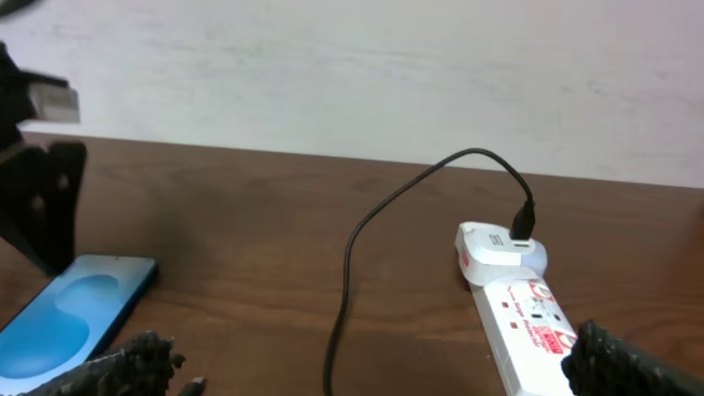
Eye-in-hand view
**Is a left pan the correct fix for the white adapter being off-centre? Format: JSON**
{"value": "no"}

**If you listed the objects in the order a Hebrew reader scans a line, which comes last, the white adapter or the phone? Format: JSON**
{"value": "the phone"}

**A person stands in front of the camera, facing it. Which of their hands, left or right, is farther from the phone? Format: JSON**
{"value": "left"}

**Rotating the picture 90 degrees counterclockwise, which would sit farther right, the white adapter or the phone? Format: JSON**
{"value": "the phone"}

